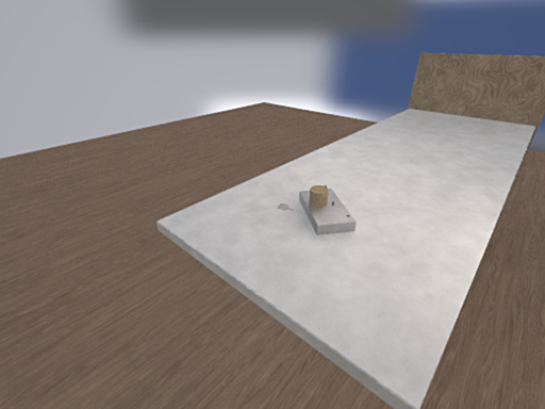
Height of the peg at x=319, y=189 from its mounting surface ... 4 centimetres
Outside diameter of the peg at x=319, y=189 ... 5 centimetres
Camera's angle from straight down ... 60°
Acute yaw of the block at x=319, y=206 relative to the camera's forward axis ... 9°
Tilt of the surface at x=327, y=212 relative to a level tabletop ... 1°
